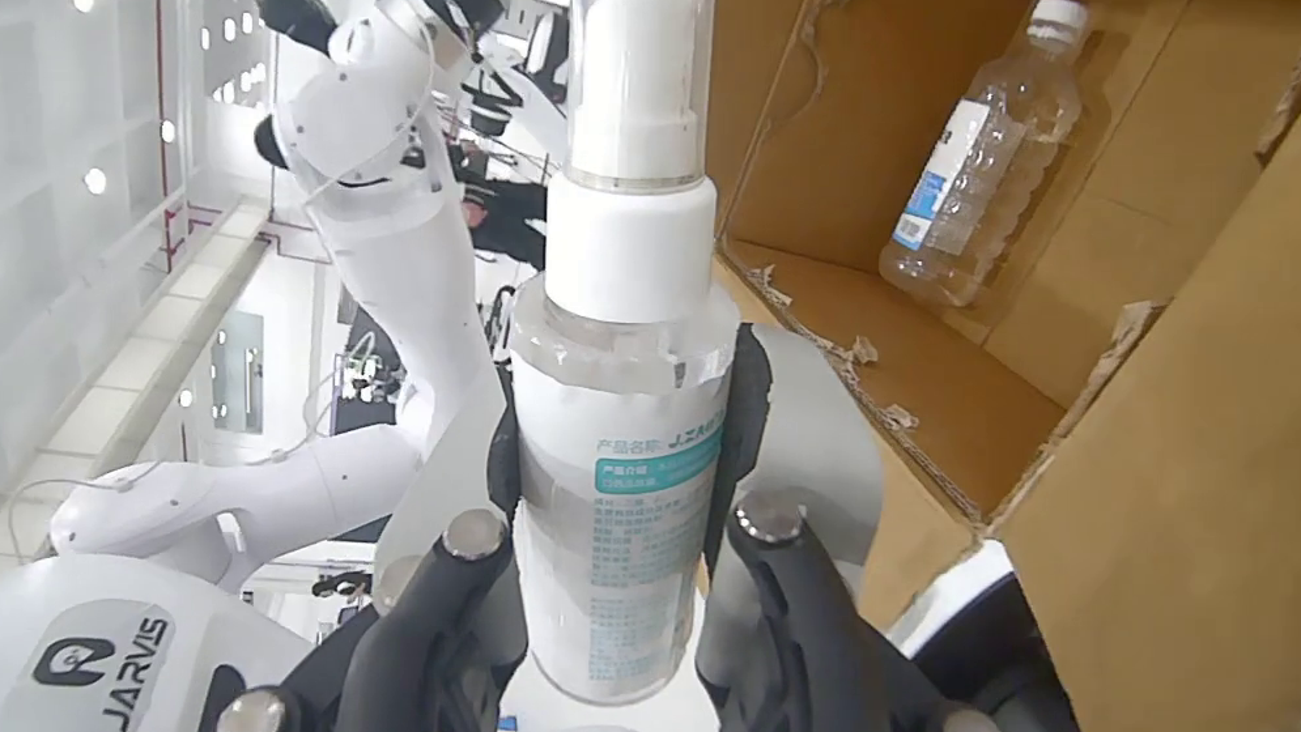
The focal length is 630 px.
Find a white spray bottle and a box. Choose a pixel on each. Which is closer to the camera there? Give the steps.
White spray bottle: at (625, 336), depth: about 9.8 cm
Box: at (1211, 399), depth: about 13.2 cm
Compare the depths: 9.8 < 13.2
Answer: white spray bottle
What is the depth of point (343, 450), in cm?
56.7
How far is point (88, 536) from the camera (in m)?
0.45
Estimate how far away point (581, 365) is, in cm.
9.7
